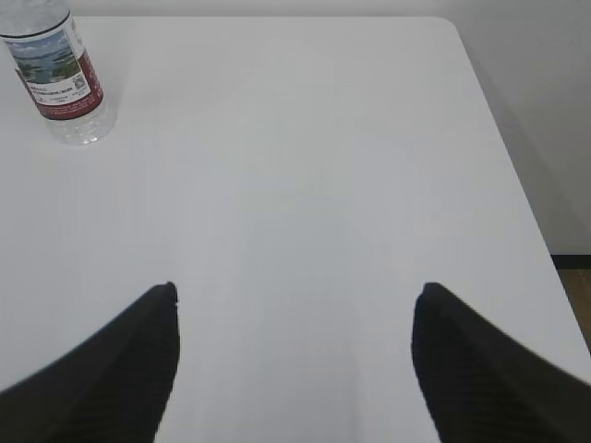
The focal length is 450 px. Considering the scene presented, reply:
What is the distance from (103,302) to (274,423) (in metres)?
0.161

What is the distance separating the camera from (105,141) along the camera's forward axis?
0.469 metres

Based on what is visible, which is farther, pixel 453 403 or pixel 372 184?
pixel 372 184

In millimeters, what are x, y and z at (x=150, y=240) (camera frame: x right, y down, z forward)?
(-127, 31, 392)

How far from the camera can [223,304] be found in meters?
0.353

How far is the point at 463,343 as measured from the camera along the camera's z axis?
8.9 centimetres

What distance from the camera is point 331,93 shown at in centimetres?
52.1

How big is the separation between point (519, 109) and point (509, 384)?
749 mm

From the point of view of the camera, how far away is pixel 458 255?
1.263 feet

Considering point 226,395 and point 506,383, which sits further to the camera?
point 226,395

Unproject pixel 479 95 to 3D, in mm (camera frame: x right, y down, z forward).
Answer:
(208, -125, 522)

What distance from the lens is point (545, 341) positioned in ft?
1.113

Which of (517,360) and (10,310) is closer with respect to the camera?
(517,360)

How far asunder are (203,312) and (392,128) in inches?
10.84

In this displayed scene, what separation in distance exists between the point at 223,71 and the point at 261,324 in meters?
0.329

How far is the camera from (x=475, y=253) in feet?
1.268

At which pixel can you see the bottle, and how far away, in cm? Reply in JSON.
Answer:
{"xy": [58, 77], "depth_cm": 40.3}

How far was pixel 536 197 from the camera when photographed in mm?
894
